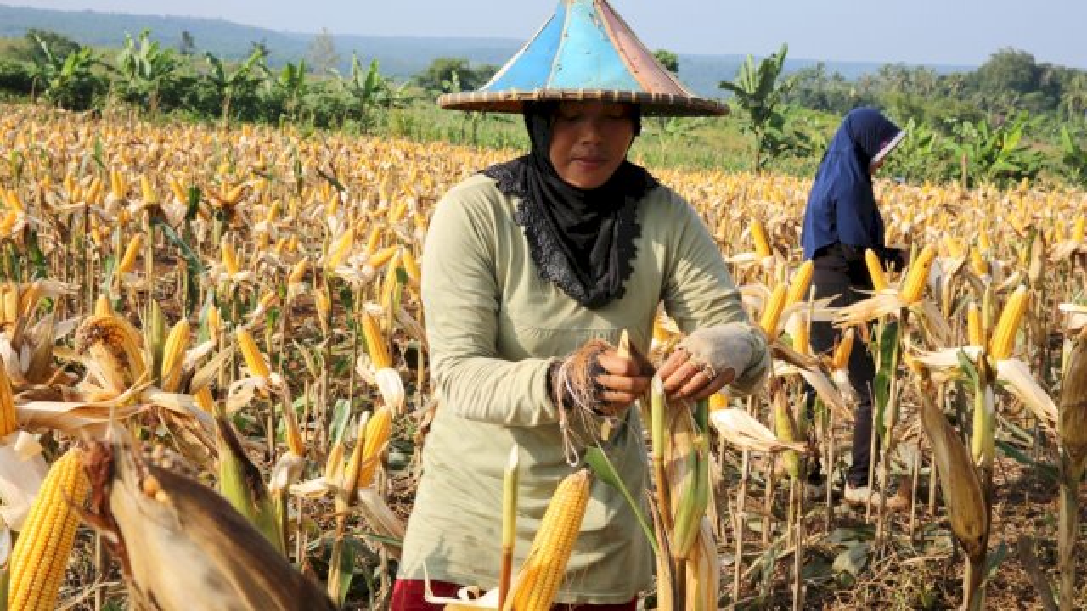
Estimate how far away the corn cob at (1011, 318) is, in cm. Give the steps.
Edges: (1021, 284), (995, 361)
Actual size ≈ 20.6 cm
Size in the image = √((1021 - 995)² + (361 - 284)²) = 81 px
Focal length ≈ 1050 px
Distance from the camera = focal length · actual size / size in the image = 1050 · 20.6 / 81 = 267.0 cm
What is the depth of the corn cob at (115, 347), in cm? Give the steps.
Edges: (85, 320), (144, 375)
Actual size ≈ 14.9 cm
Size in the image = √((144 - 85)² + (375 - 320)²) = 81 px
Distance from the camera = focal length · actual size / size in the image = 1050 · 14.9 / 81 = 193.1 cm
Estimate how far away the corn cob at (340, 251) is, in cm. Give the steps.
Edges: (353, 229), (327, 269)
Actual size ≈ 20.2 cm
Size in the image = √((353 - 327)² + (269 - 229)²) = 48 px
Distance from the camera = focal length · actual size / size in the image = 1050 · 20.2 / 48 = 441.9 cm
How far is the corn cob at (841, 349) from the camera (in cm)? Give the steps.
Edges: (848, 328), (837, 370)
Actual size ≈ 15.6 cm
Size in the image = √((848 - 837)² + (370 - 328)²) = 43 px
Distance from the camera = focal length · actual size / size in the image = 1050 · 15.6 / 43 = 380.9 cm
